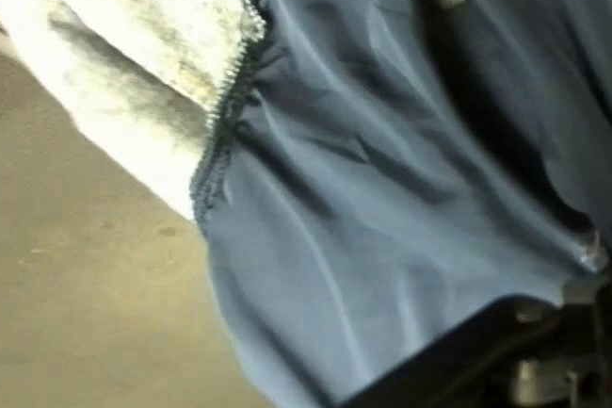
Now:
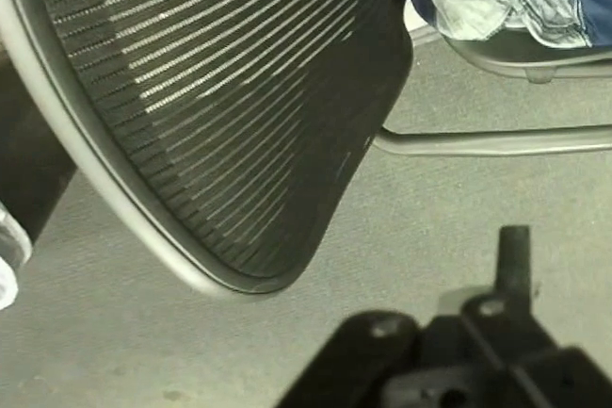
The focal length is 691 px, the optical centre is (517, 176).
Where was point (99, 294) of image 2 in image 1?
[53, 160]
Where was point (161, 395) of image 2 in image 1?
[157, 234]
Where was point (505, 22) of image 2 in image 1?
out of view
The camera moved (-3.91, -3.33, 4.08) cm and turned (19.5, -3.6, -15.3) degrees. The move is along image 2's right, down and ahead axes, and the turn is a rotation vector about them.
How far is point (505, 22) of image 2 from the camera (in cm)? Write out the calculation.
Match in image 1: out of view, so can't triangulate
Estimated depth ≈ 87.1 cm
